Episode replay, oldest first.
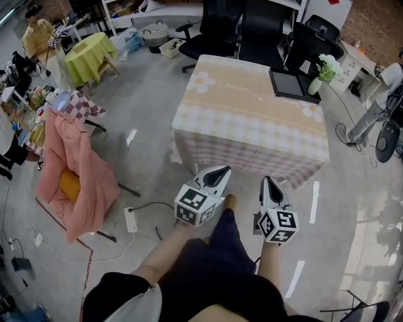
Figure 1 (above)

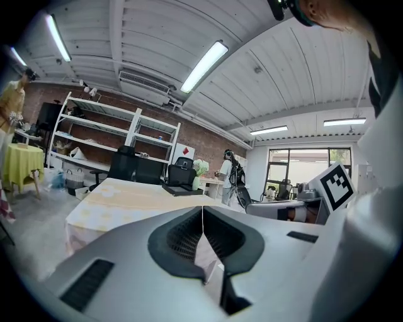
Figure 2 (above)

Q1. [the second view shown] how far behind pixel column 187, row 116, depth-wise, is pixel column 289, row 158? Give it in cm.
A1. 42 centimetres.

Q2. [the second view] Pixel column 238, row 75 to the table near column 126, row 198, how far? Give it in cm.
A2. 234 centimetres.

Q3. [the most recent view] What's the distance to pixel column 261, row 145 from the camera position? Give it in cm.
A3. 401 centimetres.

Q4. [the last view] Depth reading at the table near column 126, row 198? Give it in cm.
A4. 39 centimetres.

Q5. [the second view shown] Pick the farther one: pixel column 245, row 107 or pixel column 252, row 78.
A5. Pixel column 245, row 107.

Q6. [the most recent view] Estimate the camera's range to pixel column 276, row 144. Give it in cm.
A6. 349 centimetres.

